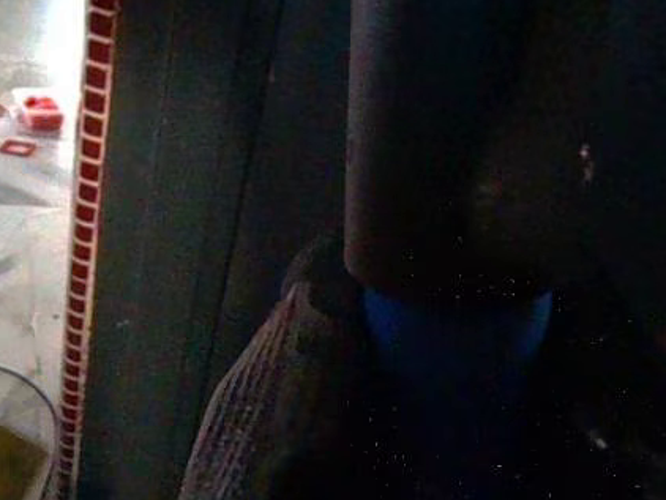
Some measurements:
Point (171, 248) lies at roughly 555 mm from the camera.
Going straight from point (171, 248) to point (73, 464) covers 291 mm.
The scene depth at point (177, 291) is 579 mm.
Between point (210, 169) and point (362, 333), the greater distance from the camera belongs to point (210, 169).
